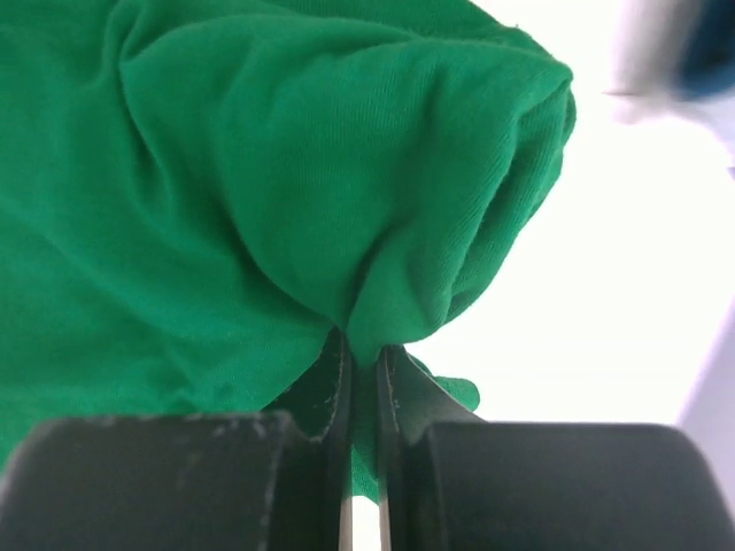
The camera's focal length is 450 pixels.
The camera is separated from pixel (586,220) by 338mm.
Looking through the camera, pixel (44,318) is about 164mm away.
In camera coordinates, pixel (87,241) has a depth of 155mm.
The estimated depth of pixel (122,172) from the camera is 152mm.
